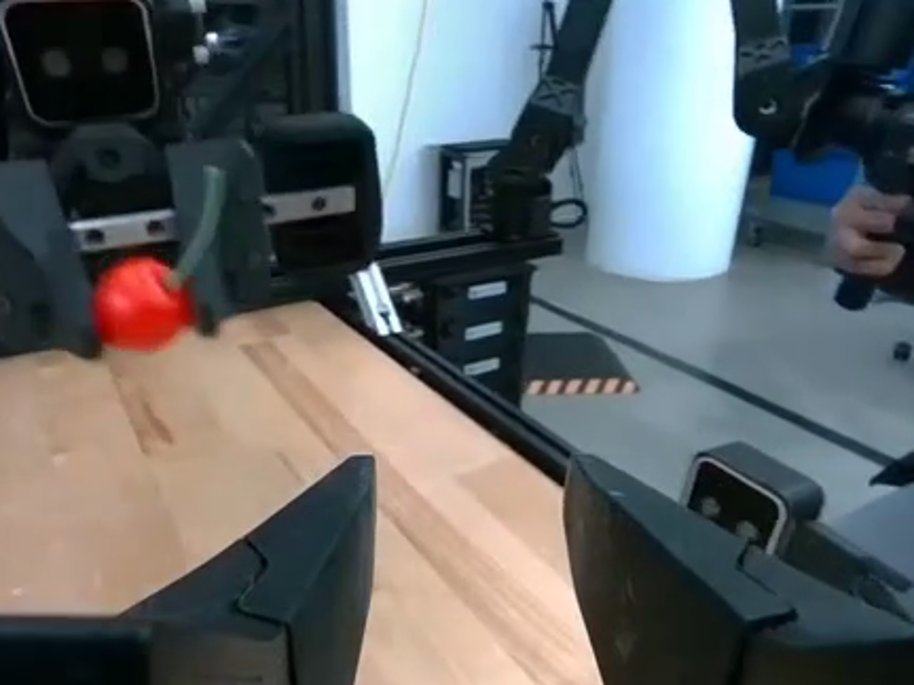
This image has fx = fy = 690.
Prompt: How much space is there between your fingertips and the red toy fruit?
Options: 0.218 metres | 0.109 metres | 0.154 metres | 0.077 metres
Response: 0.109 metres

